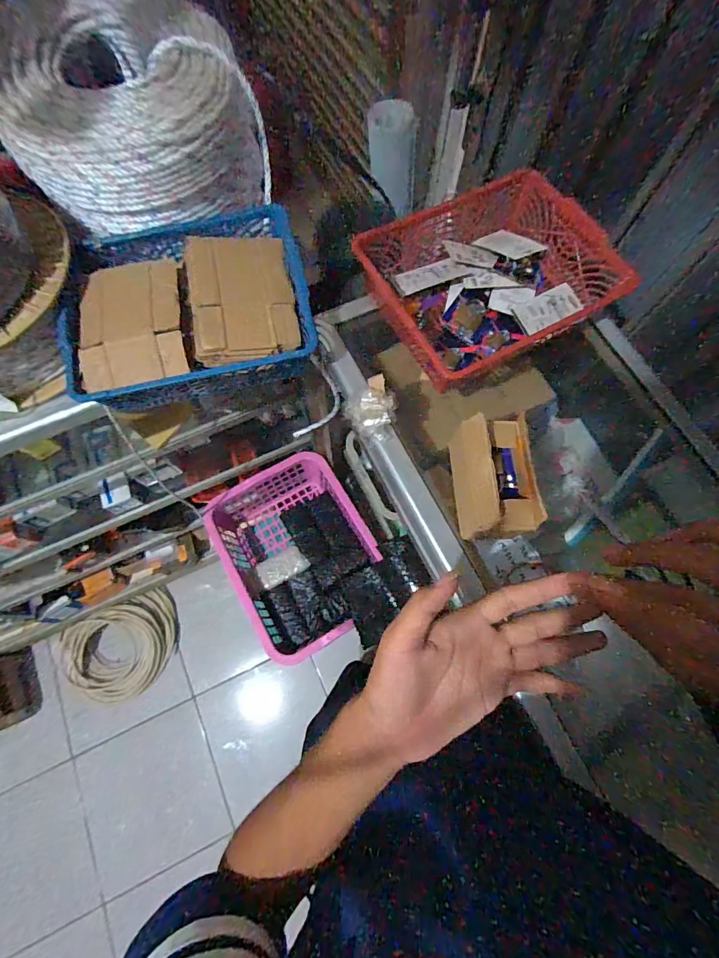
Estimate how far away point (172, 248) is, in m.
0.49
